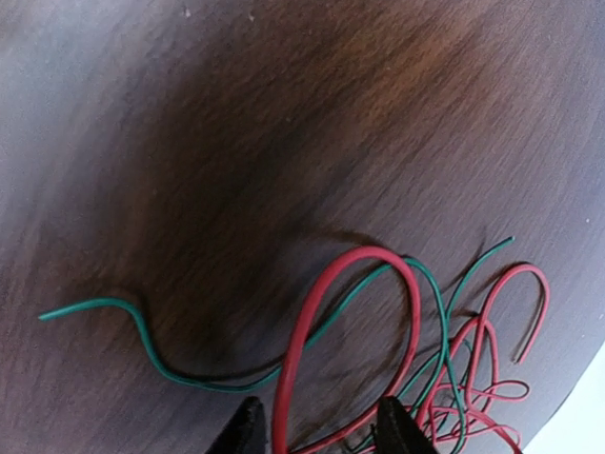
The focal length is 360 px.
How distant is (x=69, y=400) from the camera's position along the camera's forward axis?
0.080 metres

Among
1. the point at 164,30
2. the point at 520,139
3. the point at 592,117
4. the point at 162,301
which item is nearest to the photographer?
the point at 164,30

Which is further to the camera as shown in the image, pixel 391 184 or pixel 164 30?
pixel 391 184

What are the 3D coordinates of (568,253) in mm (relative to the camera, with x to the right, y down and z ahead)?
(167, 17, 181)

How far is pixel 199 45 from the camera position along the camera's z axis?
65mm

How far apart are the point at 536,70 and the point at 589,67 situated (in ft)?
0.205

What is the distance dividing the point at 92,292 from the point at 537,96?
16.5 centimetres

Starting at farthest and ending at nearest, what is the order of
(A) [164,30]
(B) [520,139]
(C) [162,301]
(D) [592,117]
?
(D) [592,117], (B) [520,139], (C) [162,301], (A) [164,30]

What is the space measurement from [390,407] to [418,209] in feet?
0.194

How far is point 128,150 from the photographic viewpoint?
67 mm

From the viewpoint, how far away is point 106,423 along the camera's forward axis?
8.7cm

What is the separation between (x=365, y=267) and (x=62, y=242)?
8.3cm

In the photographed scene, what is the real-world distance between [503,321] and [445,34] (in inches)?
5.86

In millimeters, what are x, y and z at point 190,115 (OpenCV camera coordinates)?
(-23, -23, 70)

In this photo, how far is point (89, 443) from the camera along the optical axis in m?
0.087

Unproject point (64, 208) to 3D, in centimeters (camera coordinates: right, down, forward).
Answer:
(-5.1, -0.4, 6.5)

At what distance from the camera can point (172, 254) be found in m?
0.079

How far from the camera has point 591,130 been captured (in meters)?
0.147

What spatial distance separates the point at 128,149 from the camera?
6.7 centimetres

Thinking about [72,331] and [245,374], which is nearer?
[72,331]

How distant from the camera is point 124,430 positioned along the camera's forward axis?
0.091 metres

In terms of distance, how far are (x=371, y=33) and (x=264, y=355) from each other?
9.4 cm
